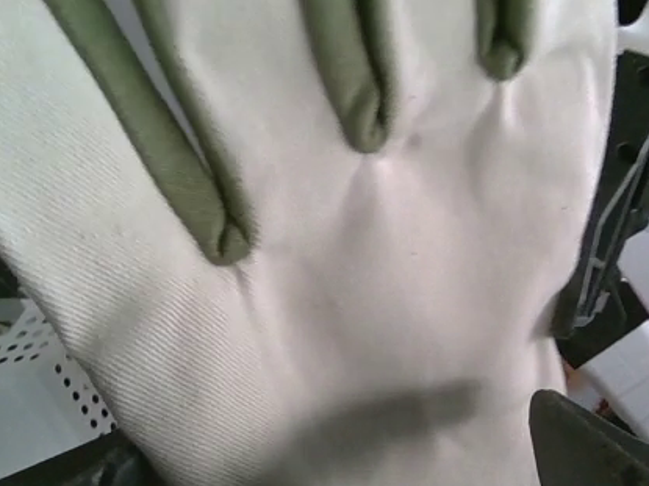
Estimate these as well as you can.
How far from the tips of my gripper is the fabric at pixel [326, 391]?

26mm

